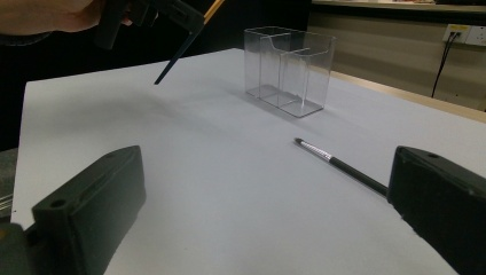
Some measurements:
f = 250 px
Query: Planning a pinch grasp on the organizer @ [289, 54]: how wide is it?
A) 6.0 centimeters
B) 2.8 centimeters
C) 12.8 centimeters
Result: C) 12.8 centimeters
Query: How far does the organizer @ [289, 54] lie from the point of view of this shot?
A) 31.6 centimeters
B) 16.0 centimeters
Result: A) 31.6 centimeters
